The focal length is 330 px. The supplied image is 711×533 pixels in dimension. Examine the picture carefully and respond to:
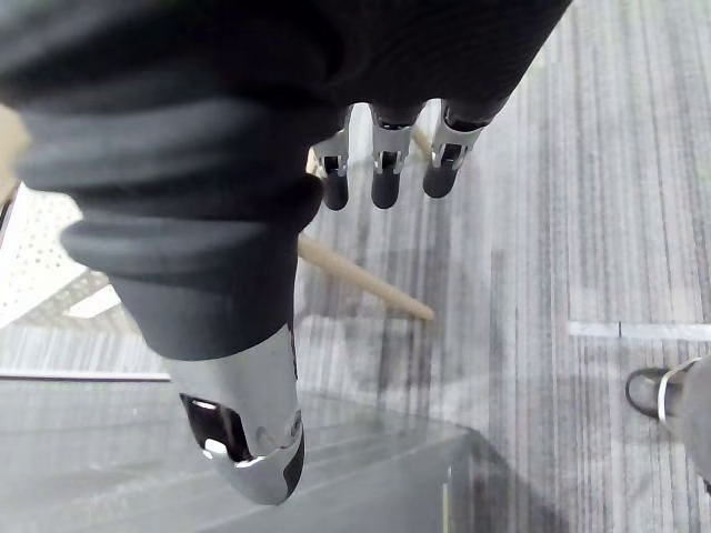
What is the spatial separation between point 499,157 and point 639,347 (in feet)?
1.294

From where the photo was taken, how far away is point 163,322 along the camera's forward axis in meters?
0.049

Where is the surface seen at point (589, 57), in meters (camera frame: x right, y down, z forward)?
(0.440, -0.403, 0.602)

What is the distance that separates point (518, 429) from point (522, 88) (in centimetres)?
62.9

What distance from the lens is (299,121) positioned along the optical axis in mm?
47

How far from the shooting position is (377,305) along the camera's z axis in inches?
28.04

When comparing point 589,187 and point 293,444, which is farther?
point 589,187

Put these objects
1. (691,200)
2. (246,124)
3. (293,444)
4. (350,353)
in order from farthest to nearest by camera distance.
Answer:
(350,353) → (691,200) → (293,444) → (246,124)

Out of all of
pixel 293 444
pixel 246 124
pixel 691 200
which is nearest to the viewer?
pixel 246 124

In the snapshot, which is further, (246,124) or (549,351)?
(549,351)

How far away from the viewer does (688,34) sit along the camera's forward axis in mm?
520

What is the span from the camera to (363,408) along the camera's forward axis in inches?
24.83

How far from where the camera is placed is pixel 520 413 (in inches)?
20.55

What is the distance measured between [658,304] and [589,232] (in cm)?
13.9

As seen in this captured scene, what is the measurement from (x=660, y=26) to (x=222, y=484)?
0.902 meters

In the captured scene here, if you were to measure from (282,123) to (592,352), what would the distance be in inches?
23.54

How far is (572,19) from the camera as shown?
634 mm

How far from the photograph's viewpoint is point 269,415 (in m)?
0.061

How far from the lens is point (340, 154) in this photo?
14.8 centimetres

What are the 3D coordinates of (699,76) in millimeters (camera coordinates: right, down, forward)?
(550, -317, 502)

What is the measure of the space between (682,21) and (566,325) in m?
0.546

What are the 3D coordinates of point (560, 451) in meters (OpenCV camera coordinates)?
(0.310, 0.250, 0.484)

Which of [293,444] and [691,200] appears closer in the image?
[293,444]
